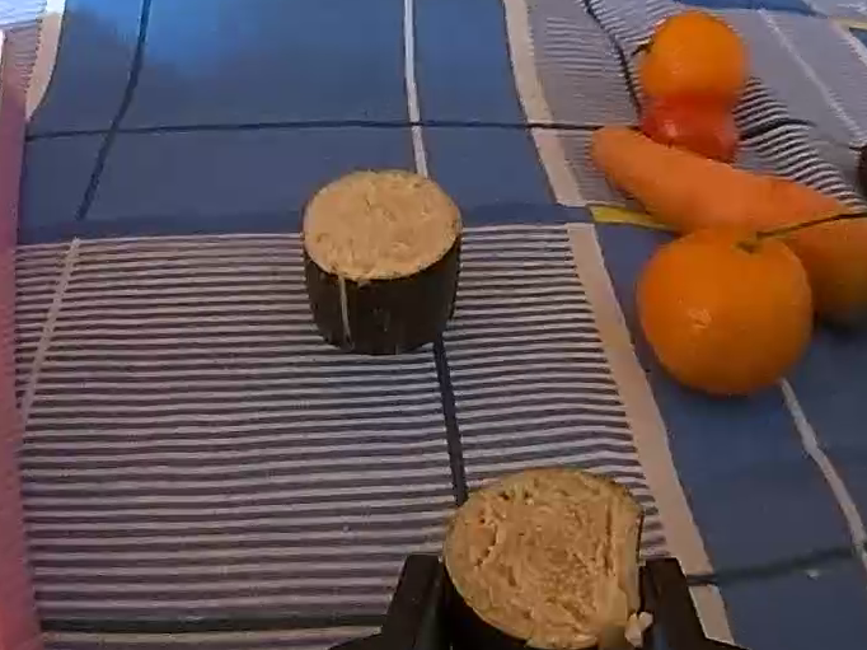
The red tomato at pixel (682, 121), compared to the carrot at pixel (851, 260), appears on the left side in the image.
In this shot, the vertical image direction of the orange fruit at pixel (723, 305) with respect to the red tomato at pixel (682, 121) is down.
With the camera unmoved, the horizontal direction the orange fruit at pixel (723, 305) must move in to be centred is left.
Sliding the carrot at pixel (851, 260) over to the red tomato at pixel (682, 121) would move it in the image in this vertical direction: up.
